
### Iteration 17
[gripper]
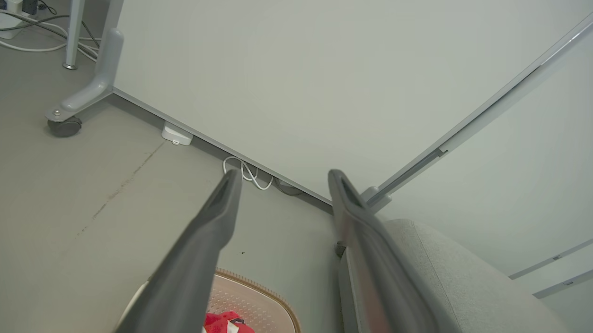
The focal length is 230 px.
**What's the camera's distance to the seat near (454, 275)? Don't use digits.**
Fifty-one centimetres.

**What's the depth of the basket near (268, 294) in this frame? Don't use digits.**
Forty-five centimetres.

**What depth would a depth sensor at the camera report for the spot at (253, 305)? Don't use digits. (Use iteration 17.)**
Forty-six centimetres.


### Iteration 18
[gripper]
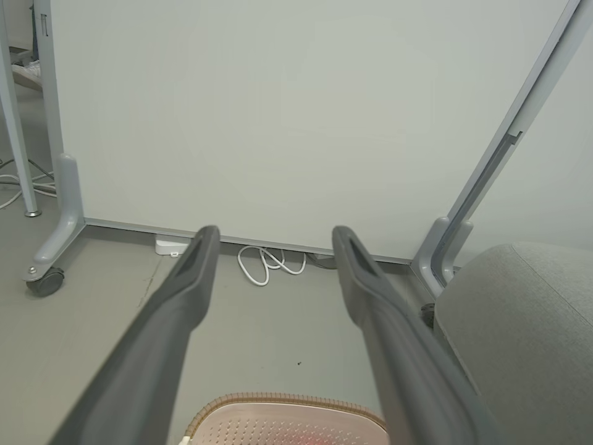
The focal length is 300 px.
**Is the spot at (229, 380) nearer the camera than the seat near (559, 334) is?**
No.

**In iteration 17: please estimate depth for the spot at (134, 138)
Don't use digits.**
Sixty-eight centimetres.

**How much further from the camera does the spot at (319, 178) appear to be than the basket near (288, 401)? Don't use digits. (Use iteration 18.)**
Thirty-two centimetres.

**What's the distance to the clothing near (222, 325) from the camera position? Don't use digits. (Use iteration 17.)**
Thirty-nine centimetres.

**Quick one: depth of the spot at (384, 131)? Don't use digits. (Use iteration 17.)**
Seventy-five centimetres.

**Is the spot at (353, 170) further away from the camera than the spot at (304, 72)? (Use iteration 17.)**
Yes.

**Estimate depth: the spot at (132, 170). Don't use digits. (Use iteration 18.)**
Sixty-seven centimetres.

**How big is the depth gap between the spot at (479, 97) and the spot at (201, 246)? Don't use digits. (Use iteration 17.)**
Sixty centimetres.

